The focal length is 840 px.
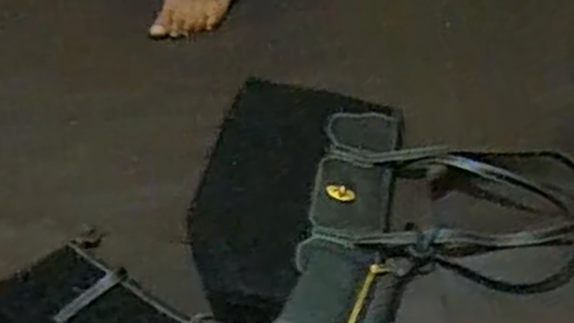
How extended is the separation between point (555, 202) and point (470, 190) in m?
0.104

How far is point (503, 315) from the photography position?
92.7 centimetres

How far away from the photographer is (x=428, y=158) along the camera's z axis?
1074mm

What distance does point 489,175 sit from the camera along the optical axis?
1.027 m

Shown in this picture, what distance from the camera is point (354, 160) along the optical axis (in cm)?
110.5

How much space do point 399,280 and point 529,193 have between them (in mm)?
208

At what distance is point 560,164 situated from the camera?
1.055m

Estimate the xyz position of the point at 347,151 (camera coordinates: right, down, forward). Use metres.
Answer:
(0.081, -0.013, 1.117)

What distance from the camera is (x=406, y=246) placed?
0.963 metres

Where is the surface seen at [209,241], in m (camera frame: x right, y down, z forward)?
(-0.085, 0.090, 0.961)

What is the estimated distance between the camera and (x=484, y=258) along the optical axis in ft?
3.139

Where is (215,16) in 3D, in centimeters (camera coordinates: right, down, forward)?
(-12.7, -26.4, 156.5)

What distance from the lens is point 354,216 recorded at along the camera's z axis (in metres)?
1.027

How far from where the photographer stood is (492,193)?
101.4 cm
